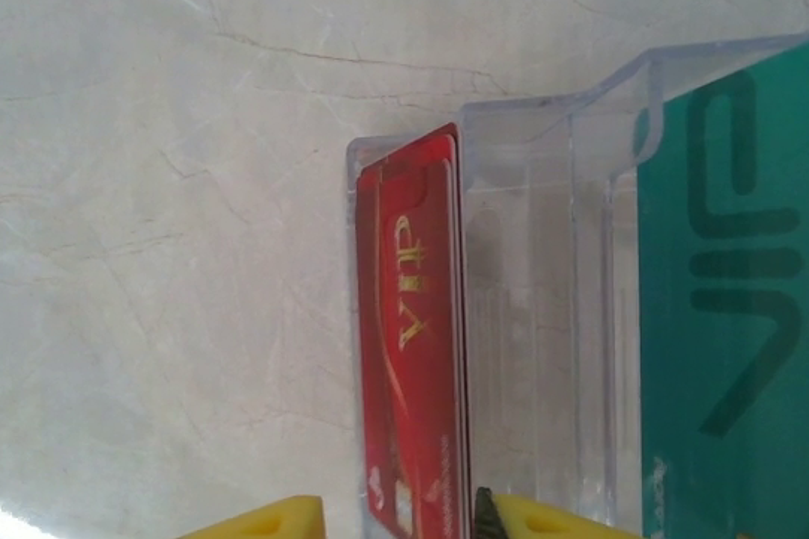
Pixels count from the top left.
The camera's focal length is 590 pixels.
Input: To bring the camera into contact with one of the teal card near (758, 348) or the red card near (412, 363), which needs less travel?
Output: The teal card
Input: If the camera were level and pointing due south, would the teal card near (758, 348) be toward the west or east?
Output: West
Input: In a copy of this image mirrored top-to-bottom, is the red card near (412, 363) to the left or right of the teal card near (758, 348)?
Output: Left
